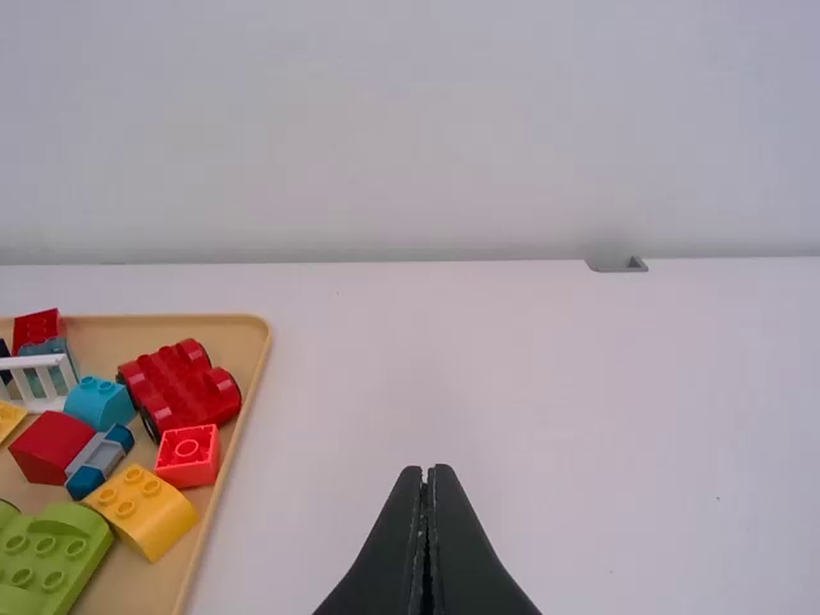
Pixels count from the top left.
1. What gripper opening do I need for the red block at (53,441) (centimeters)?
About 3.4 cm, judging by the image.
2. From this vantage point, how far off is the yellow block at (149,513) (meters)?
The yellow block at (149,513) sits about 0.272 m away.
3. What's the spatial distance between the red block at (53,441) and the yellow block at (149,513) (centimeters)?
Estimated: 8.9 cm.
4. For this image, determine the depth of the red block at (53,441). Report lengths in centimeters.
The depth is 30.4 cm.
